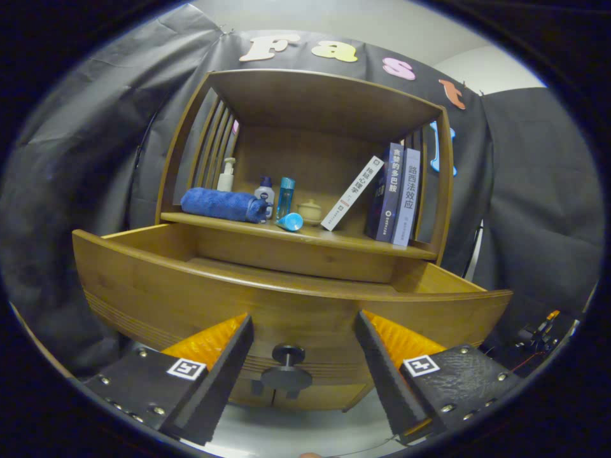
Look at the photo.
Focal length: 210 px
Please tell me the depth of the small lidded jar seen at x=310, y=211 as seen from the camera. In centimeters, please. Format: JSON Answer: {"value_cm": 55.8}
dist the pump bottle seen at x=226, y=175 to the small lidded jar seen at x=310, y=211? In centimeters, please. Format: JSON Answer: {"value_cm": 27.0}
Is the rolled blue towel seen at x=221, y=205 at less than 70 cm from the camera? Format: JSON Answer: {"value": true}
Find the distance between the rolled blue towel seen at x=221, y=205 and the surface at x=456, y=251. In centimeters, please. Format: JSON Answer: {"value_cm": 94.6}
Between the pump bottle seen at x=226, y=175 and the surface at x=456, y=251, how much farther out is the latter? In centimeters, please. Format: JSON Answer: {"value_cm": 21.8}
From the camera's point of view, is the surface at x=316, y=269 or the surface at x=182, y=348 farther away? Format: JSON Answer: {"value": "surface at x=316, y=269"}
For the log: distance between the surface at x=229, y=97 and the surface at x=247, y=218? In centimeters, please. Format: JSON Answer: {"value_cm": 40.0}
